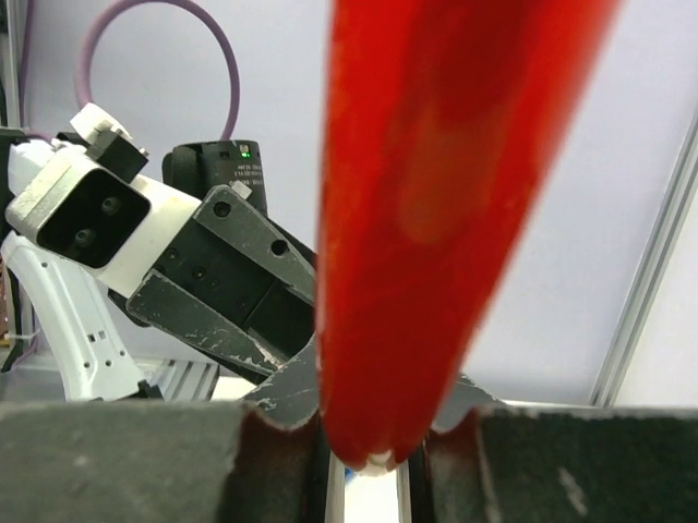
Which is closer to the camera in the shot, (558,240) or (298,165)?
(298,165)

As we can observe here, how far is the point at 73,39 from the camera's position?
64.9 centimetres

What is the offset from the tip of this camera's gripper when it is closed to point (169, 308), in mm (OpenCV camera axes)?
(-86, 4, 62)

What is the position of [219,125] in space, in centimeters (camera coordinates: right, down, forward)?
(-18.7, -19.8, 69.9)

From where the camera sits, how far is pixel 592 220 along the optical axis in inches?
30.36

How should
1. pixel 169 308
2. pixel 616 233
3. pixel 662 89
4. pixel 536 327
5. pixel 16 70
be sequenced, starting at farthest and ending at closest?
pixel 536 327 > pixel 616 233 > pixel 662 89 > pixel 16 70 > pixel 169 308

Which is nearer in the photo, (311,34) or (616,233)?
(311,34)

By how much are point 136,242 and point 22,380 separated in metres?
0.645

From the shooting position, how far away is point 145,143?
70.3 centimetres

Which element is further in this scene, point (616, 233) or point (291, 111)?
point (616, 233)

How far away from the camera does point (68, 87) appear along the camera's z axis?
0.669 metres

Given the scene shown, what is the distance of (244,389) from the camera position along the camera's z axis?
2.543 feet

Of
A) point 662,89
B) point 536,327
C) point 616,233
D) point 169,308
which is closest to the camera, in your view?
point 169,308

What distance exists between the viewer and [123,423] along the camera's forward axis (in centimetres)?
3.5

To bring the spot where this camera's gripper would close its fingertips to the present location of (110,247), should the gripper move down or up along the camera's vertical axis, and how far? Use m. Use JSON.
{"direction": "up", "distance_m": 0.023}

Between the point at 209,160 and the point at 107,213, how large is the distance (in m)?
0.092

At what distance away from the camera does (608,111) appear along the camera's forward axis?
28.03 inches

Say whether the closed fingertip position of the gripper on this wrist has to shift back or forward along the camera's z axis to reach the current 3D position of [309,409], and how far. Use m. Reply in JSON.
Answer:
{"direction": "back", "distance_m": 0.074}

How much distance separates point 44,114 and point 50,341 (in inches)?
14.61

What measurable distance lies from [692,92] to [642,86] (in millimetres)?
84

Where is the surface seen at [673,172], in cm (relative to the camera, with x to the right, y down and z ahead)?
(53.9, -14.8, 74.6)

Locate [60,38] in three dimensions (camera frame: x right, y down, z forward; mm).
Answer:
(-383, -297, 648)

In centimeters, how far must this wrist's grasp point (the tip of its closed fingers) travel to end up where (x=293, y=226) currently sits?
61.4

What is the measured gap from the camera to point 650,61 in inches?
27.13

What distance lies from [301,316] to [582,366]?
819 mm

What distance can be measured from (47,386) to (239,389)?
0.271 m

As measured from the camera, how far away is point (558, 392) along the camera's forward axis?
887 mm
